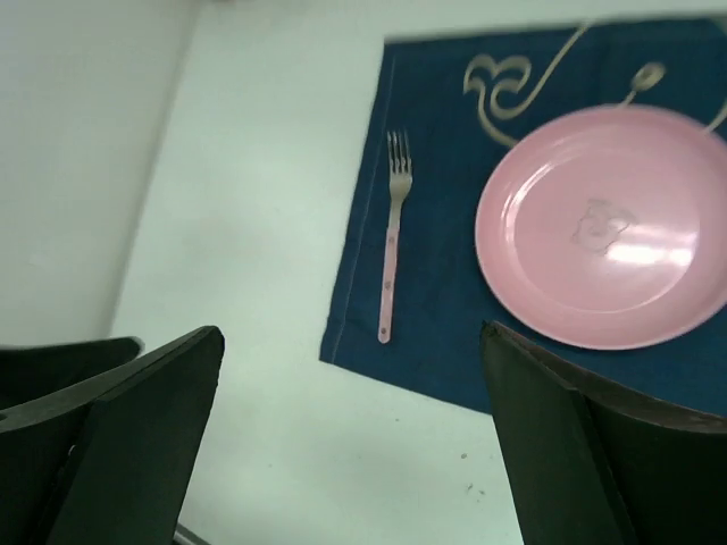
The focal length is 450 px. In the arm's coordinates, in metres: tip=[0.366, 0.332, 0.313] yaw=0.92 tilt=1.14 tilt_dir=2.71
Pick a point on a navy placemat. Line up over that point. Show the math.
Navy placemat: pixel (660, 63)
Spot straight below the gripper: (501, 358)
Offset right in the image ≈ 0.150 m
Offset up in the image ≈ 0.237 m
Image right, in the arm's axes = (cos(yaw), sin(yaw)) = (cos(0.92), sin(0.92)) = (0.606, 0.796)
Image up, in the arm's axes = (-sin(yaw), cos(yaw)) = (-0.796, 0.606)
Move = offset right × image right + offset up × image up = 0.150 × (0.606, 0.796) + 0.237 × (-0.796, 0.606) = (-0.098, 0.263) m
Goal = tip + move = (0.366, 0.332) + (-0.098, 0.263) = (0.268, 0.595) m
Distance to move = √((-0.098)² + 0.263²) = 0.281 m
Lined up to begin with (within 0.02 m)? 0.281 ≥ 0.02, so no
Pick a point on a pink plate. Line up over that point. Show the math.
Pink plate: pixel (602, 221)
Spot straight below the gripper: (501, 358)
Offset right in the image ≈ 0.092 m
Offset up in the image ≈ 0.109 m
Image right, in the arm's axes = (cos(yaw), sin(yaw)) = (cos(0.92), sin(0.92)) = (0.606, 0.796)
Image up, in the arm's axes = (-sin(yaw), cos(yaw)) = (-0.796, 0.606)
Move = offset right × image right + offset up × image up = 0.092 × (0.606, 0.796) + 0.109 × (-0.796, 0.606) = (-0.031, 0.139) m
Goal = tip + move = (0.366, 0.332) + (-0.031, 0.139) = (0.335, 0.471) m
Distance to move = √((-0.031)² + 0.139²) = 0.142 m
Lined up to begin with (within 0.02 m)? 0.142 ≥ 0.02, so no
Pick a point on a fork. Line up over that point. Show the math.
Fork: pixel (398, 141)
Spot straight below the gripper: (501, 358)
Offset right in the image ≈ -0.085 m
Offset up in the image ≈ 0.224 m
Image right, in the arm's axes = (cos(yaw), sin(yaw)) = (cos(0.92), sin(0.92)) = (0.606, 0.796)
Image up, in the arm's axes = (-sin(yaw), cos(yaw)) = (-0.796, 0.606)
Move = offset right × image right + offset up × image up = -0.085 × (0.606, 0.796) + 0.224 × (-0.796, 0.606) = (-0.230, 0.068) m
Goal = tip + move = (0.366, 0.332) + (-0.230, 0.068) = (0.136, 0.400) m
Distance to move = √((-0.230)² + 0.068²) = 0.240 m
Lined up to begin with (within 0.02 m)? 0.240 ≥ 0.02, so no
